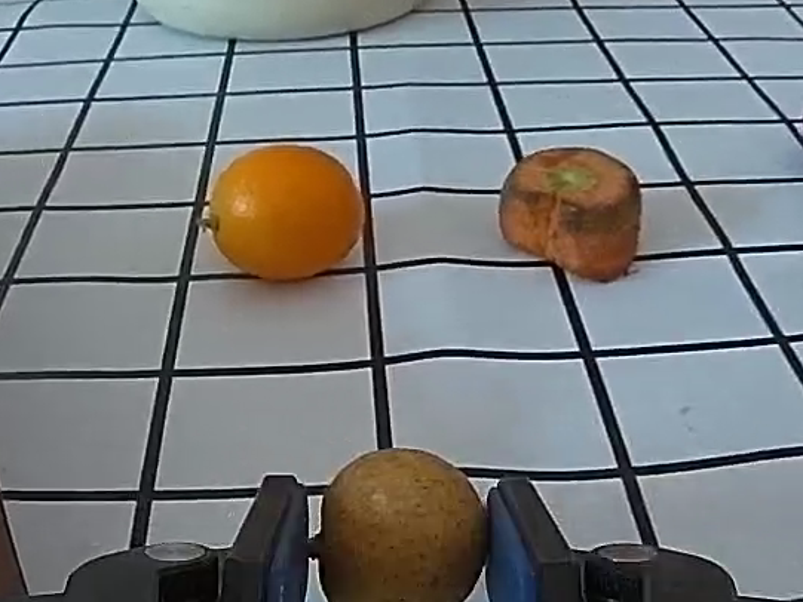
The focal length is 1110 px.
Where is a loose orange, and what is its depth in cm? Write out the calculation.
Pixel: (287, 212)
Edges: (205, 213), (364, 213)
Size in the image = 364 - 205 = 159 px
Actual size ≈ 3.9 cm
Distance from the camera = focal length * actual size / size in the image = 1110 * 3.9 / 159 = 27.2 cm
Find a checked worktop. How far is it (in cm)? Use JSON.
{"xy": [696, 401], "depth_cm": 23.6}
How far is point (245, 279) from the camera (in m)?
0.283
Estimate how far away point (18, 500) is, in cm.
20.9
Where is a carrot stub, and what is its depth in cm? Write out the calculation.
Pixel: (572, 212)
Edges: (508, 176), (639, 239)
Size in the image = sqrt((639 - 508)^2 + (239 - 176)^2) = 145 px
Actual size ≈ 3.7 cm
Distance from the camera = focal length * actual size / size in the image = 1110 * 3.7 / 145 = 28.3 cm
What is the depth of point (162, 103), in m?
0.385
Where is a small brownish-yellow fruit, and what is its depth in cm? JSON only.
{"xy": [402, 561], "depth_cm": 13.9}
